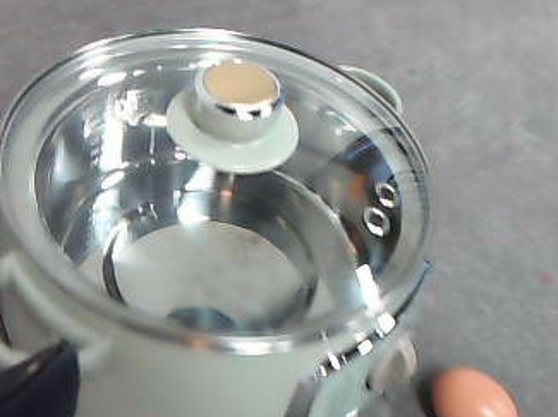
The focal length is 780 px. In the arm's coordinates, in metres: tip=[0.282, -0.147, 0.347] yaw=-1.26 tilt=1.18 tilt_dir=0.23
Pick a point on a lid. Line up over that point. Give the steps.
Lid: at (227, 165)
Where the gripper would land: below the picture
Gap right in the picture: about -0.027 m
Gap up in the picture: about 0.225 m
Picture right, in the arm's axes = (cos(yaw), sin(yaw)) = (cos(-1.26), sin(-1.26)) = (0.306, -0.952)
Picture up, in the arm's axes = (-sin(yaw), cos(yaw)) = (0.952, 0.306)
Move = gap right * picture right + gap up * picture up = -0.027 * (0.306, -0.952) + 0.225 * (0.952, 0.306) = (0.206, 0.095) m
New position = tip + move = (0.282, -0.147) + (0.206, 0.095) = (0.488, -0.052) m
Length of the move = sqrt(0.206^2 + 0.095^2) = 0.227 m
Lined up already (within 0.02 m)? 0.227 >= 0.02, so no
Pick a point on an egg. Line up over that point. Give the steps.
Egg: at (474, 409)
Where the gripper would land: below the picture
Gap right in the picture: about 0.144 m
Gap up in the picture: about 0.189 m
Picture right, in the arm's axes = (cos(yaw), sin(yaw)) = (cos(-1.26), sin(-1.26)) = (0.306, -0.952)
Picture up, in the arm's axes = (-sin(yaw), cos(yaw)) = (0.952, 0.306)
Move = gap right * picture right + gap up * picture up = 0.144 * (0.306, -0.952) + 0.189 * (0.952, 0.306) = (0.224, -0.079) m
New position = tip + move = (0.282, -0.147) + (0.224, -0.079) = (0.506, -0.226) m
Length of the move = sqrt(0.224^2 + (-0.079)^2) = 0.238 m
Lined up already (within 0.02 m)? 0.238 >= 0.02, so no
